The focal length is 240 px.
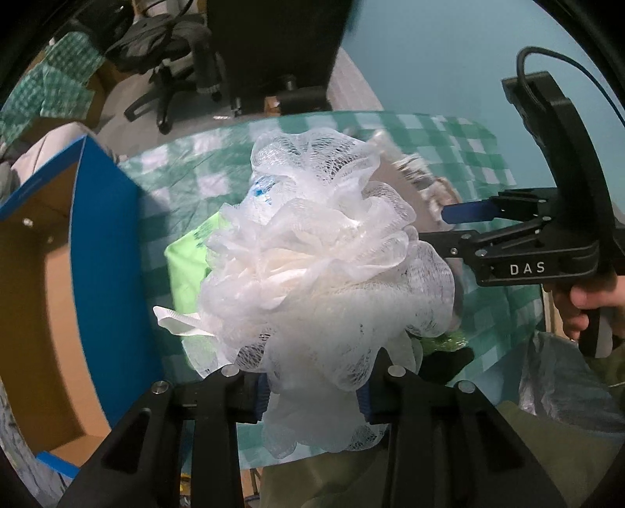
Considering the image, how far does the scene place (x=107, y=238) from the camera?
0.481ft

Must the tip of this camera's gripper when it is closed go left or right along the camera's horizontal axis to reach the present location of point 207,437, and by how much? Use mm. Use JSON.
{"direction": "left", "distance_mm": 27}

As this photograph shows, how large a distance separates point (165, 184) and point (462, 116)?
0.57 m

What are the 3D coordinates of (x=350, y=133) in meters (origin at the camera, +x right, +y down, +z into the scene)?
(0.049, -0.163, 0.267)

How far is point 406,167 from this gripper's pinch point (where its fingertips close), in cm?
19.8

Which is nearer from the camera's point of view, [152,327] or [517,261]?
[517,261]

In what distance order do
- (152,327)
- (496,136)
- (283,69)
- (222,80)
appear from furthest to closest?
(222,80)
(283,69)
(496,136)
(152,327)

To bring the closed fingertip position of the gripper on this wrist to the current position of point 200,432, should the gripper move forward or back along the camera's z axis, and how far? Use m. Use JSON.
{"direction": "back", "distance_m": 0.083}

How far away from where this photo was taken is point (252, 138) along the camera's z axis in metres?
0.25

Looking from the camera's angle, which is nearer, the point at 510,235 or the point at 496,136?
the point at 510,235

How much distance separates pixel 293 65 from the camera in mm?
763

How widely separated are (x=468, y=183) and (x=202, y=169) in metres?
0.36

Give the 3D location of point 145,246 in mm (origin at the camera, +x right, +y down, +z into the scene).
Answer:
(-177, -18, 212)

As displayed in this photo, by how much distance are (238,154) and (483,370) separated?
1.363 feet

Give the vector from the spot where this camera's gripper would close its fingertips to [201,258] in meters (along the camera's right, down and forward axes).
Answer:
(-0.107, -0.040, 0.088)

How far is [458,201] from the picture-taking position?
243 millimetres

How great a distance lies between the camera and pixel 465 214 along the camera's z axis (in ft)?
0.58

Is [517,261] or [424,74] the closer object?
[517,261]

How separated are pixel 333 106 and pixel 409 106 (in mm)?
569

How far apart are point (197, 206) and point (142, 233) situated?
0.231 ft

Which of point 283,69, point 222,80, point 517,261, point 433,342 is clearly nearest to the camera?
point 517,261

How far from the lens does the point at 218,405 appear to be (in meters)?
0.06

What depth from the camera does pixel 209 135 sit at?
0.785 ft

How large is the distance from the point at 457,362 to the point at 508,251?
17.5cm

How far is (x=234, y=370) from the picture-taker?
0.08 m

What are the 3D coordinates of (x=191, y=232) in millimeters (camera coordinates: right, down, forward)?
(-121, -31, 221)

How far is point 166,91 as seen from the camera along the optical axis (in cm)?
86.2
